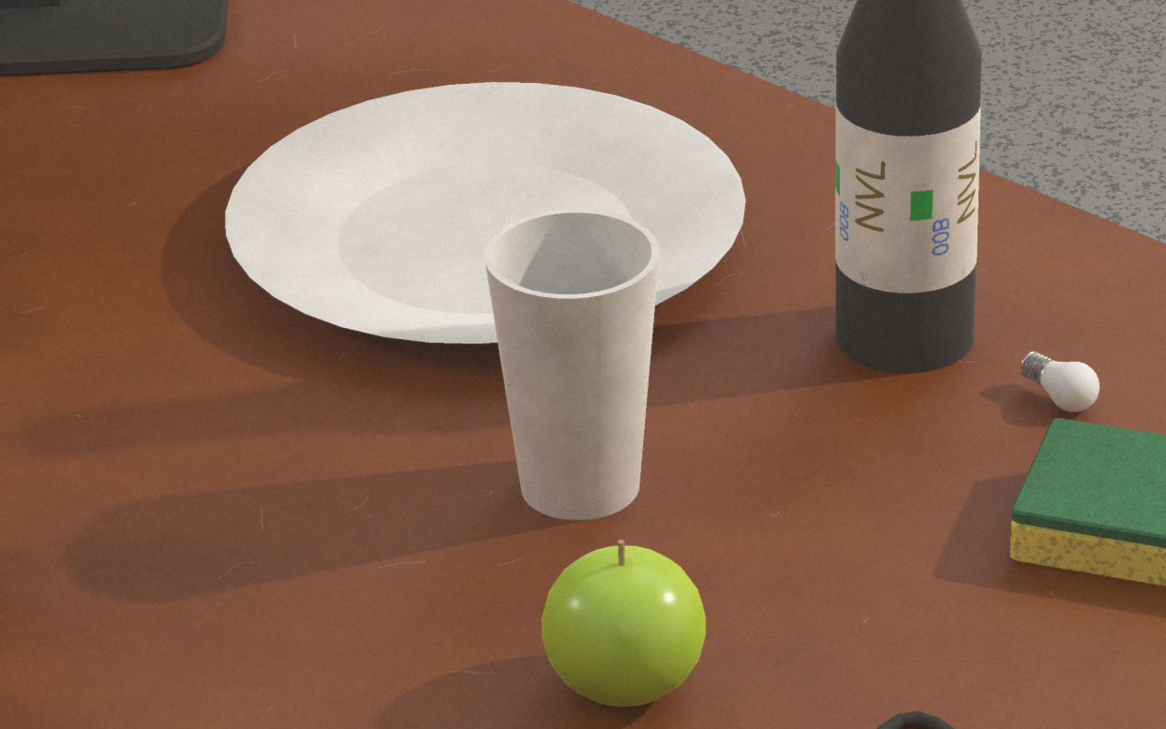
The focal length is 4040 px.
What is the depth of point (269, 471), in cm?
166.9
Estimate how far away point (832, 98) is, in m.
3.46
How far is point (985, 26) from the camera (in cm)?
356.0
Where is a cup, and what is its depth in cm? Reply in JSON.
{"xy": [575, 354], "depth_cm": 158.1}
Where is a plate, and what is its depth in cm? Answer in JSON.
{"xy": [449, 179], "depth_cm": 186.3}
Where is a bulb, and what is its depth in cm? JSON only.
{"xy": [1063, 381], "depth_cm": 167.8}
